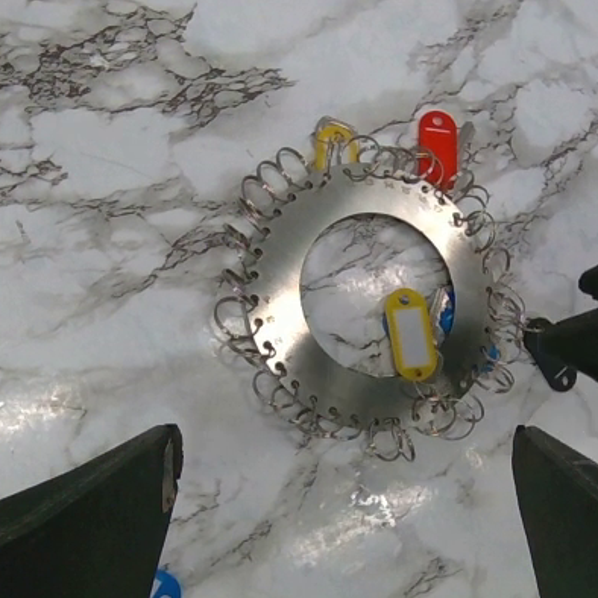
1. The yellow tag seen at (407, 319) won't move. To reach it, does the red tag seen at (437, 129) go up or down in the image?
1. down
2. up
1. down
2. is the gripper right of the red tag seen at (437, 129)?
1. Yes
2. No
2. No
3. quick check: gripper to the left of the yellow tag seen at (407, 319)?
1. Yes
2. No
1. Yes
